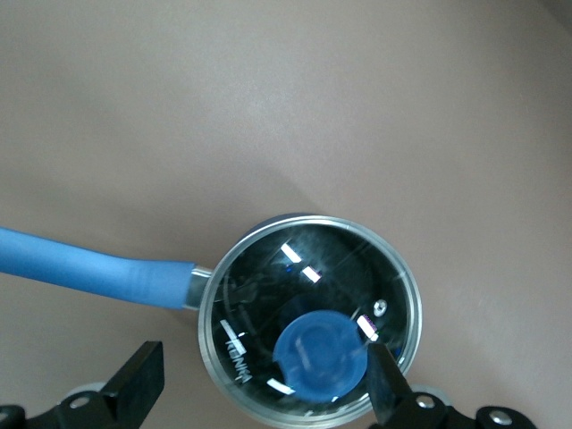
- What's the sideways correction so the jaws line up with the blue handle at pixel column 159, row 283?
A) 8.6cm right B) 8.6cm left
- B)
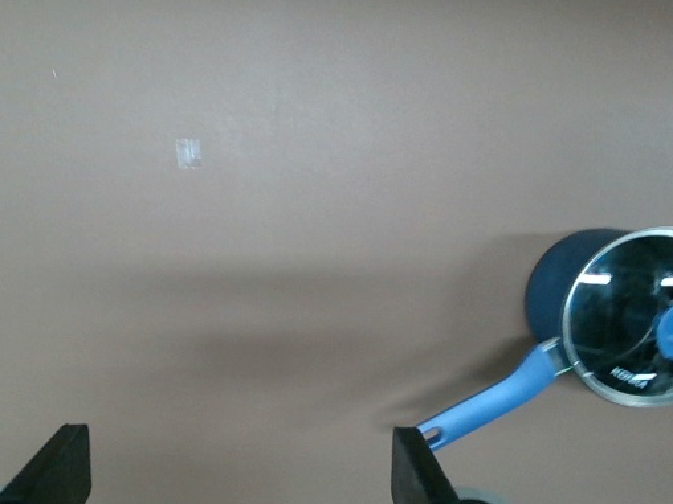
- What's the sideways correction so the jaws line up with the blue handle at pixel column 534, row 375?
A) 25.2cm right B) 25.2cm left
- A)
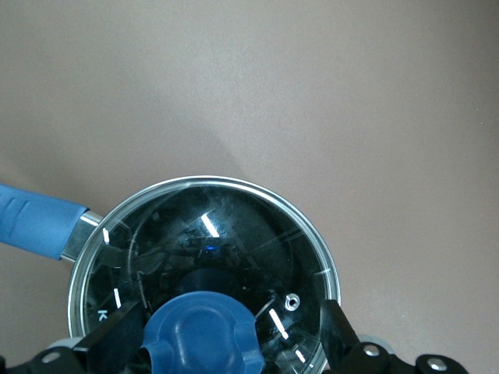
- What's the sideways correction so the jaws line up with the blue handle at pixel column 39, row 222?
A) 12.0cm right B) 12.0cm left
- B)
